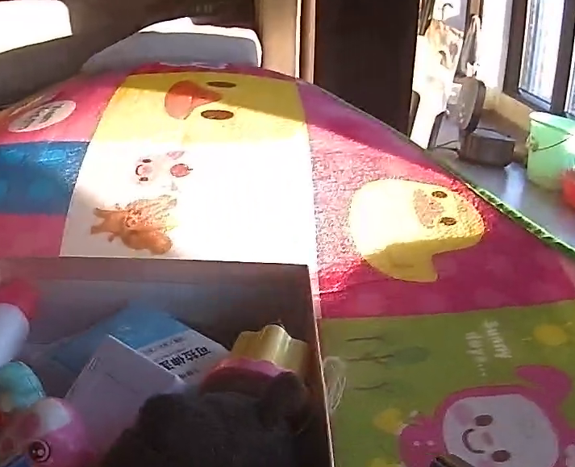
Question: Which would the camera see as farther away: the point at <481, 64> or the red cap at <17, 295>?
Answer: point at <481, 64>

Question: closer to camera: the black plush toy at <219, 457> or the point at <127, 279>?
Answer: black plush toy at <219, 457>

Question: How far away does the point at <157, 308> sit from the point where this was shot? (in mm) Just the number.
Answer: 347

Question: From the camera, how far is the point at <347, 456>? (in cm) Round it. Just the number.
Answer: 30

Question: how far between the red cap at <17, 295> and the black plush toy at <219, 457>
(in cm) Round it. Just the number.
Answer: 19

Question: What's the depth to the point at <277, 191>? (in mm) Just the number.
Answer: 495

